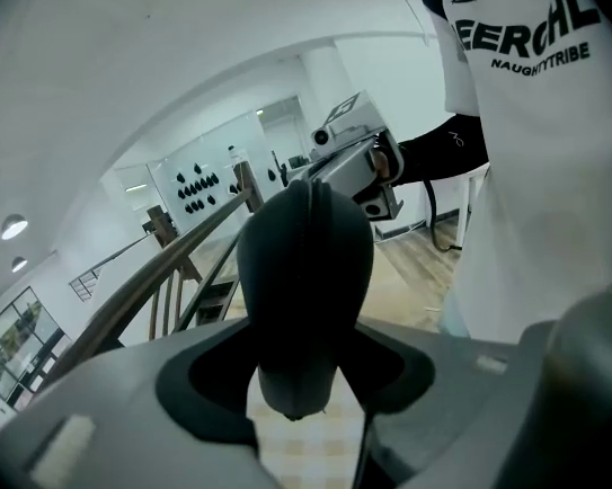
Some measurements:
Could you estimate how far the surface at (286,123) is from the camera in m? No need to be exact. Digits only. 4.9
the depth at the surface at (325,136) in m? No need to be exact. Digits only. 0.2
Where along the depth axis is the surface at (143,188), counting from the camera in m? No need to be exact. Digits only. 2.7
